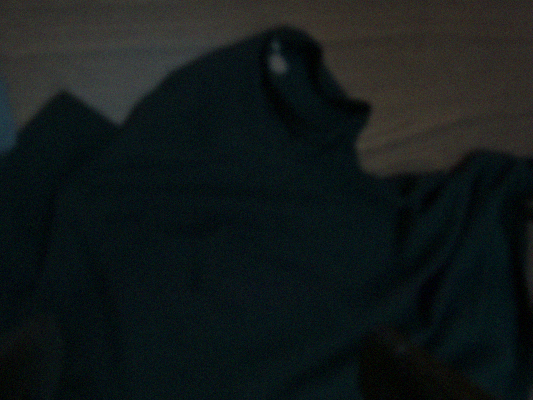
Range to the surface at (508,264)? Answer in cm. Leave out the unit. 51.2
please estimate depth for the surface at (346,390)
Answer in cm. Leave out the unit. 42.3
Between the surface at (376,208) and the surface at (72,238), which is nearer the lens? surface at (72,238)
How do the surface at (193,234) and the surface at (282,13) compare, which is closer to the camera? surface at (193,234)
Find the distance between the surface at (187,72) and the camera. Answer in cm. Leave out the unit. 38.3
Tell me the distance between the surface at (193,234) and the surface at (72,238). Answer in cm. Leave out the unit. 10.0
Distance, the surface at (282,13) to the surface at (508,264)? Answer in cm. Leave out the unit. 36.3
